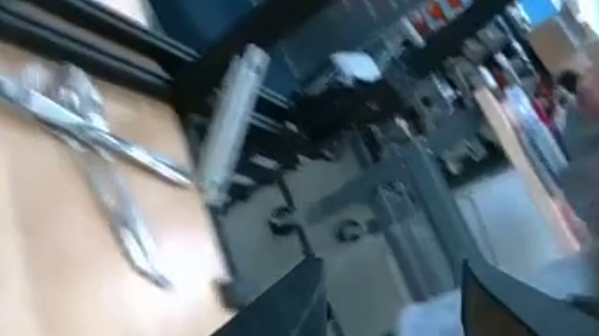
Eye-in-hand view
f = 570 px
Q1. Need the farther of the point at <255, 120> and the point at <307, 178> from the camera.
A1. The point at <307, 178>

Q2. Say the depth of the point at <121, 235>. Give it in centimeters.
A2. 41.7 centimetres

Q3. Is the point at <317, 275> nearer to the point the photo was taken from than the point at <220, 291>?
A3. Yes

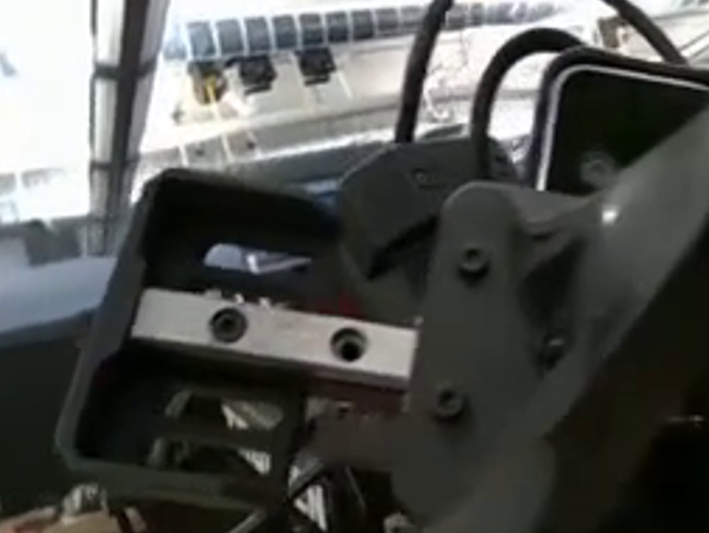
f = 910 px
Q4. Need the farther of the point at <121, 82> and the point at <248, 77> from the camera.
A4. The point at <248, 77>

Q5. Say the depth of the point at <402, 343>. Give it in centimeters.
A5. 16.7 centimetres

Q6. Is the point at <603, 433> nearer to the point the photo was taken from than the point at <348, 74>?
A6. Yes

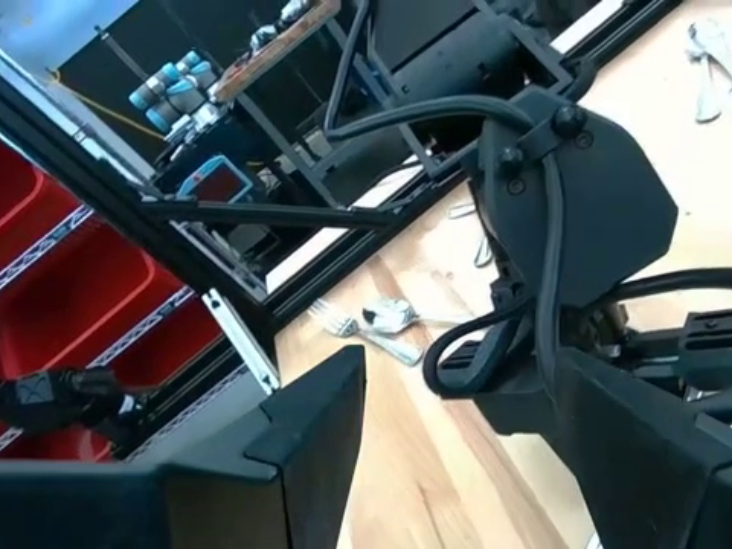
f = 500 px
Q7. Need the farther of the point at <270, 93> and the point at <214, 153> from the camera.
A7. The point at <270, 93>

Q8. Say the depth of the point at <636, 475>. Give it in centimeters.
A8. 7.0 centimetres

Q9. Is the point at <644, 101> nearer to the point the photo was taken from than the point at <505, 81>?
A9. No

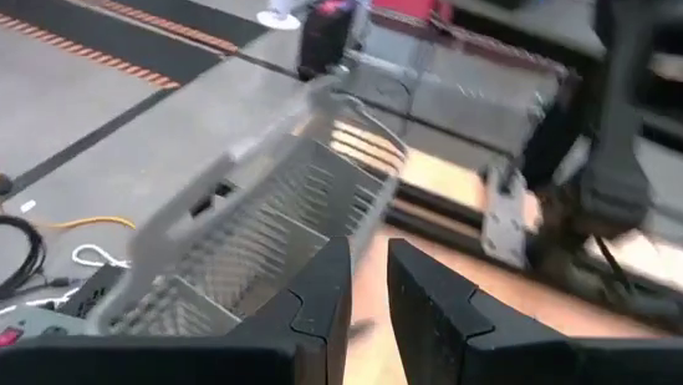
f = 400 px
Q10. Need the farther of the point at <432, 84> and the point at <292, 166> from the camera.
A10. The point at <432, 84>

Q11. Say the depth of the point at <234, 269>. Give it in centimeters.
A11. 32.6 centimetres

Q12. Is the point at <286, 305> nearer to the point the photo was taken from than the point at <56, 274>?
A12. Yes

